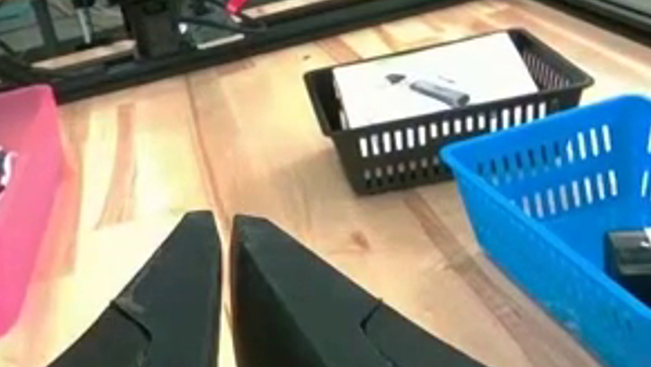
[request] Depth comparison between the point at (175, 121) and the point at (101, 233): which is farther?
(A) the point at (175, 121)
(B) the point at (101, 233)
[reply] (A)
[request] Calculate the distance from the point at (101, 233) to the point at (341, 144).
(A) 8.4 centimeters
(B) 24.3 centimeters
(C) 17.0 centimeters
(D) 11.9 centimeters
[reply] (C)
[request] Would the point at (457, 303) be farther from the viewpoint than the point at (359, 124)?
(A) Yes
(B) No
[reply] (B)
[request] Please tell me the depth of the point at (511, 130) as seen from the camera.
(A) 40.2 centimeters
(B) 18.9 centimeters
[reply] (A)
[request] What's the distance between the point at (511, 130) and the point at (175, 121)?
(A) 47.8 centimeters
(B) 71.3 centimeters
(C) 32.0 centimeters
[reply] (C)
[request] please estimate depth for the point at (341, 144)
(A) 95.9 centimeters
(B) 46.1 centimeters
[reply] (B)
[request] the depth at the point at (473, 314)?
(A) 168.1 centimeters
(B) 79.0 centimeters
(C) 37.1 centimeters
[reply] (C)
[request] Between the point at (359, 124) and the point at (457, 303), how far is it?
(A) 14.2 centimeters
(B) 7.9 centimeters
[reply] (A)
